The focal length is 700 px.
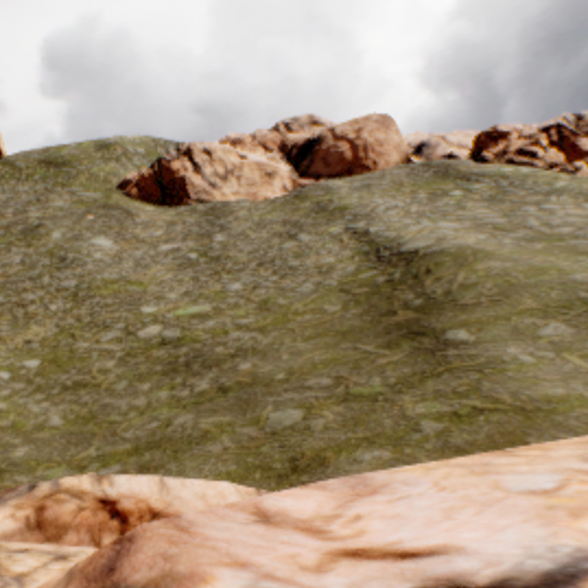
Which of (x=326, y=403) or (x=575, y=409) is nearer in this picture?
(x=575, y=409)

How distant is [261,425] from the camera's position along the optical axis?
2086 cm

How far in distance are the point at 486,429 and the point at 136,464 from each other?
972 centimetres

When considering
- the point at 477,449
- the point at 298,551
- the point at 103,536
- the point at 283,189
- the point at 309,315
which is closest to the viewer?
the point at 298,551

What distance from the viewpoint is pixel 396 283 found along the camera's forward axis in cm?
3069

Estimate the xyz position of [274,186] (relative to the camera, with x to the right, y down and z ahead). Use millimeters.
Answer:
(-1998, -8453, 59616)

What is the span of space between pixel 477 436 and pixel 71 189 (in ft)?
194

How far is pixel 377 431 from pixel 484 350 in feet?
17.9

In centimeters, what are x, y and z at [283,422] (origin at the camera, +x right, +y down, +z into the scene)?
(-38, 387, 2062)

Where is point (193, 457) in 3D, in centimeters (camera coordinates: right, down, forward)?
(-293, 478, 1965)

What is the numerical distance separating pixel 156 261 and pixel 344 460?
2975 cm

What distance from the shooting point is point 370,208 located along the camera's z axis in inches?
1828

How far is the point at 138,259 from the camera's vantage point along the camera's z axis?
1779 inches

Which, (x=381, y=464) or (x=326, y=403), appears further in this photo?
(x=326, y=403)

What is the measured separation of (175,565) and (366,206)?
44546 mm

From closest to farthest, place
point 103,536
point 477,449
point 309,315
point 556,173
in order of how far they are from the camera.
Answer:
point 103,536
point 477,449
point 309,315
point 556,173

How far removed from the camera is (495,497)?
4.83 meters

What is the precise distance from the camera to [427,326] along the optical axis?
25.2 m

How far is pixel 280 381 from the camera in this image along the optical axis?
78.1 feet

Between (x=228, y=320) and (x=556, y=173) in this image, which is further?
(x=556, y=173)

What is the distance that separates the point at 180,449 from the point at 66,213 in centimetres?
4241

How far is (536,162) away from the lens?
5297 cm

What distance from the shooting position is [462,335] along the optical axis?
78.1 ft
